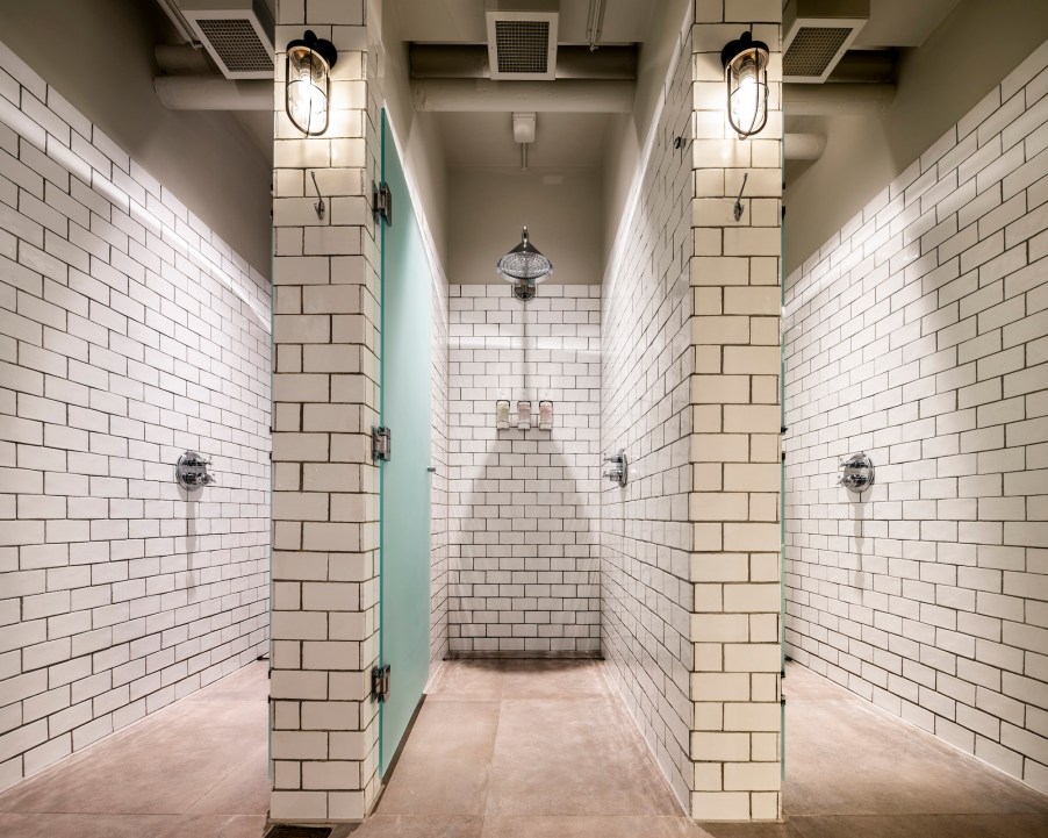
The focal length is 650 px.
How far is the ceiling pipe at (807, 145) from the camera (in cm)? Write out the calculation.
Opposite edges: (783, 147), (825, 147)
True size ~ 25.1 cm
Size in pixels = 825 - 783 = 42 px
Depth = focal length * true size / size in pixels = 650 * 25.1 / 42 = 388.5 cm
